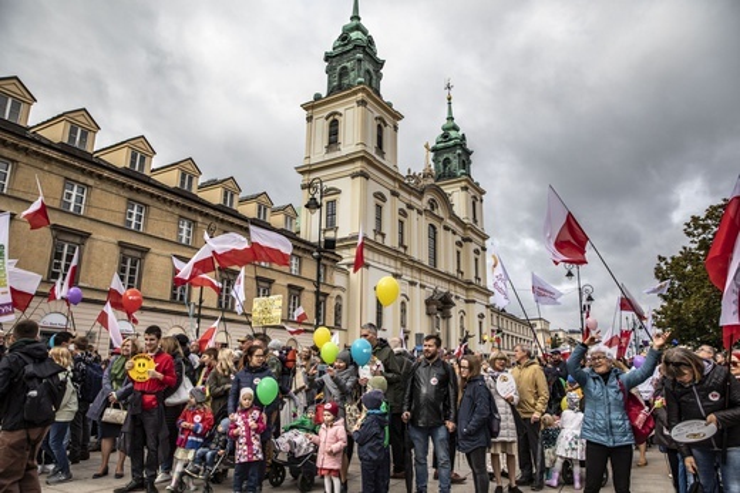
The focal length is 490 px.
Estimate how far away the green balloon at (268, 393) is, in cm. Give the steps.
Edge pixels: (266, 376), (266, 406)
Physical size ≈ 40.1 cm
Size in the image = 406 − 376 = 30 px
Depth = focal length × physical size ÷ size in the image = 490 × 40.1 ÷ 30 = 655.0 cm
